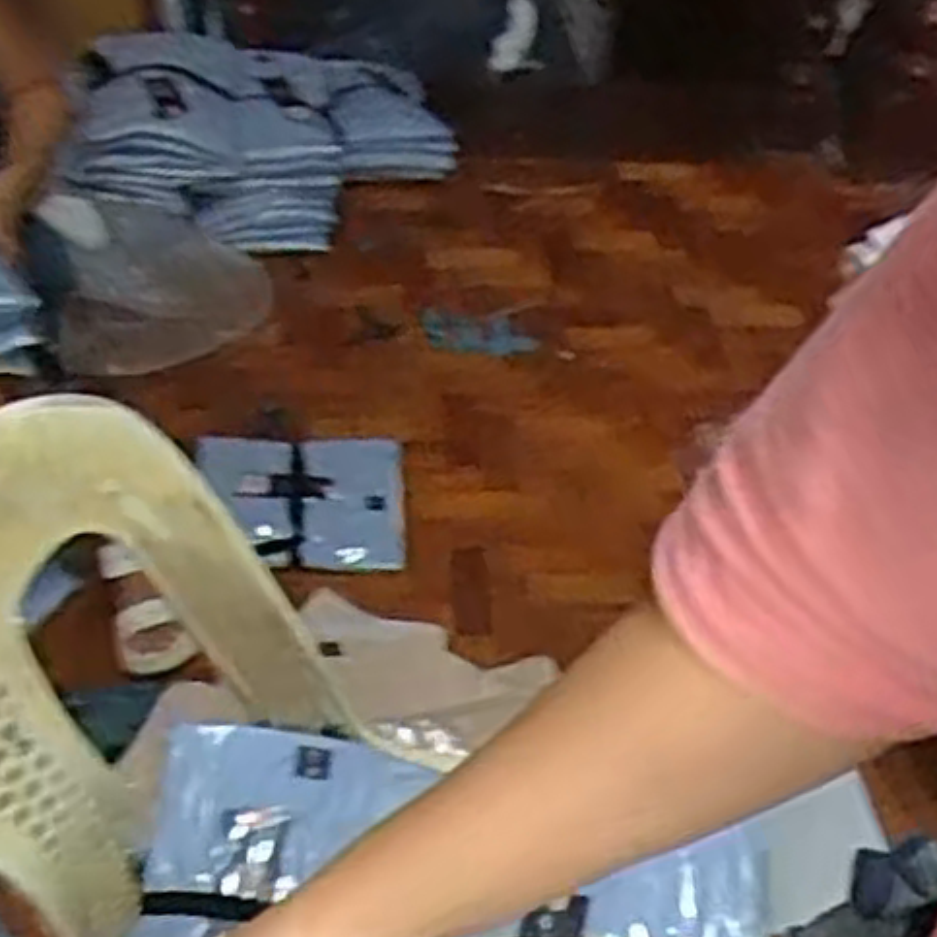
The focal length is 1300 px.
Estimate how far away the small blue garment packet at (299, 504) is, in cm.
165.1
